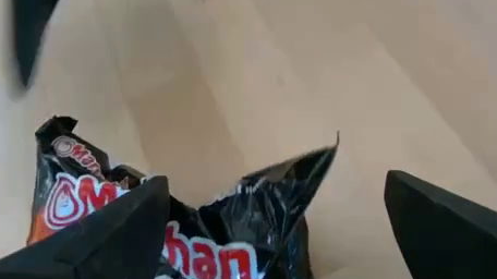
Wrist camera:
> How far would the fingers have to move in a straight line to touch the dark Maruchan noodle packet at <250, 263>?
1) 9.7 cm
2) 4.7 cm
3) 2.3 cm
3
